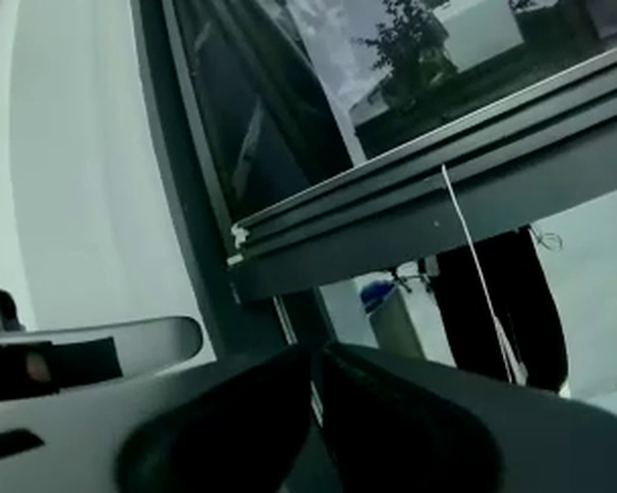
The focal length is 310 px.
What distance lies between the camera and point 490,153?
0.27 m

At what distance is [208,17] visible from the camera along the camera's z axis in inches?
17.28

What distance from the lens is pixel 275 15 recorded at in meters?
0.37

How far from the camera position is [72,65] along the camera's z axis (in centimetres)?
36.7

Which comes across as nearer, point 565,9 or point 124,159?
point 565,9

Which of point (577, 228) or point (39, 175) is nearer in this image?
point (39, 175)

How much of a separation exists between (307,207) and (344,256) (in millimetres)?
79

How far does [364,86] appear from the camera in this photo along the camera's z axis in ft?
1.09

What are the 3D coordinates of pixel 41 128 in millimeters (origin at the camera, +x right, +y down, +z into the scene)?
(-370, -146, 324)

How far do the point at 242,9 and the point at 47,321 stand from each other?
524 millimetres

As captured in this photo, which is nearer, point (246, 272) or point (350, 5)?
point (350, 5)

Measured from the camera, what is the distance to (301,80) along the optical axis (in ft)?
1.23

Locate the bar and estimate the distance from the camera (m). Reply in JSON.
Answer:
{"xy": [492, 151], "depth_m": 0.267}

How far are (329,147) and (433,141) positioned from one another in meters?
0.13

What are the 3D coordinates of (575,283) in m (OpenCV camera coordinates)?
(1.569, 0.275, 1.499)

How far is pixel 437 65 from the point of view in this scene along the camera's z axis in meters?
0.28

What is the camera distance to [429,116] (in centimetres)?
30.3

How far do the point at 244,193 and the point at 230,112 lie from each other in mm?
134
